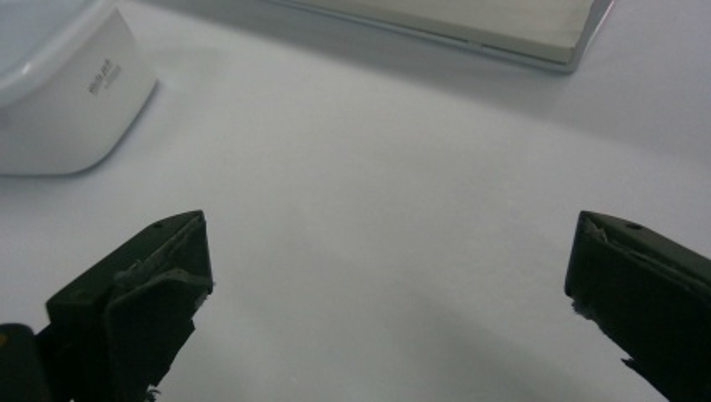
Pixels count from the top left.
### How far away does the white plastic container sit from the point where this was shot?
20 centimeters

